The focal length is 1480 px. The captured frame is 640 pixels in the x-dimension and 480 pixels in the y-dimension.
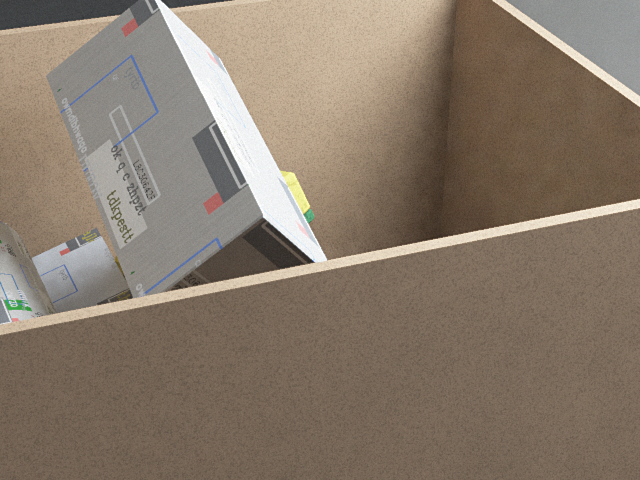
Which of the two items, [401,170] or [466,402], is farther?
[401,170]

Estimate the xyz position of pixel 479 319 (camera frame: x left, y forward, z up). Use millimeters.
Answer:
(-71, 653, -35)

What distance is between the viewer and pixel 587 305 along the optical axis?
67.5 cm

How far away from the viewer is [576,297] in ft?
2.198

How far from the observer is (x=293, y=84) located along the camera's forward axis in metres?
0.903

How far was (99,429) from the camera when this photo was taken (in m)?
0.601

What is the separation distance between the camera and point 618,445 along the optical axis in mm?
730

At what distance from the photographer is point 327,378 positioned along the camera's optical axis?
25.02 inches

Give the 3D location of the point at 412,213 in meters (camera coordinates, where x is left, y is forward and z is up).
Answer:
(-0.062, 0.987, 0.018)

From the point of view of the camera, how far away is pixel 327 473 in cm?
66.2

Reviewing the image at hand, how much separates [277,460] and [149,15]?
0.805 feet

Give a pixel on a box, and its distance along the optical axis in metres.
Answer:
(175,158), 0.691 metres

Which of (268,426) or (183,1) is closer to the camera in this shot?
(268,426)

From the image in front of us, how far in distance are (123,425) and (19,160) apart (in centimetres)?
29.5

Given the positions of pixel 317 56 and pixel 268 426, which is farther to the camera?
pixel 317 56

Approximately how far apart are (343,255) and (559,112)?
211mm

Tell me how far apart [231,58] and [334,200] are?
13.0 centimetres

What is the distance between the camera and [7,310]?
2.320ft
